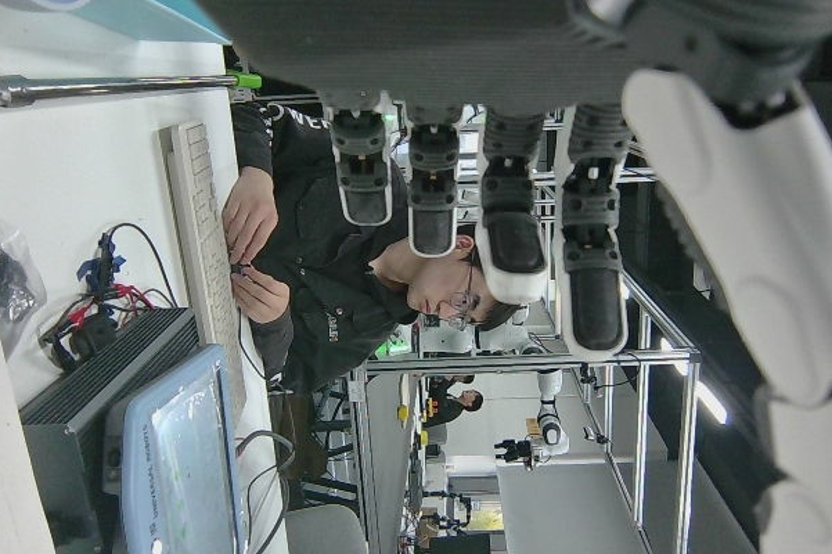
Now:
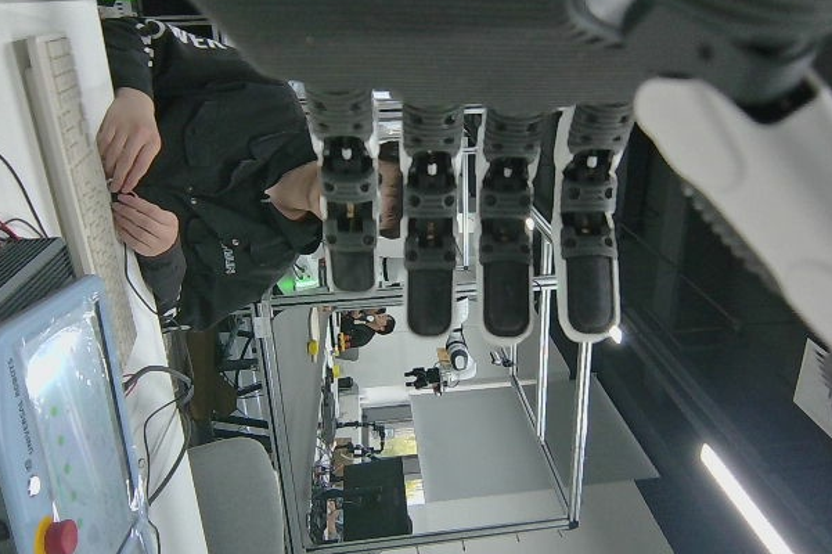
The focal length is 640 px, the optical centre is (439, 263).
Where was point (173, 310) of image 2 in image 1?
[279, 375]
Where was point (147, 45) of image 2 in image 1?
[268, 126]
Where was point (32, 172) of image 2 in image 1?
[168, 246]
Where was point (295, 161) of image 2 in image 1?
[396, 236]
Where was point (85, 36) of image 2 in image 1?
[218, 122]
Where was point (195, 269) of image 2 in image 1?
[302, 336]
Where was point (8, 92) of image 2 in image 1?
[153, 174]
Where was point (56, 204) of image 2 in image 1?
[185, 275]
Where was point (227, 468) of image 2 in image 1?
[321, 536]
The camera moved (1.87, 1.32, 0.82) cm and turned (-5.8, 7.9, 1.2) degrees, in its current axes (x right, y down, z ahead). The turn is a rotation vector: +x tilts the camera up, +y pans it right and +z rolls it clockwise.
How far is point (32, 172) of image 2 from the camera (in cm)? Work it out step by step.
In image 1: (168, 246)
Lens distortion: small
Without the rotation = (168, 246) rotated by (5.8, -7.9, -1.2) degrees = (53, 184)
Shift in x = 53 - 32 = 21 px
Pixels from centre = 53 - 439 = -386 px
Depth = (focal length * move right - pixels from centre * move ahead) / shift = (640 * 1.87 - (-386) * 0.82) / 21 = (1196.8 - (-316.52)) / 21 = 1513.32 / 21 = 72.1 cm
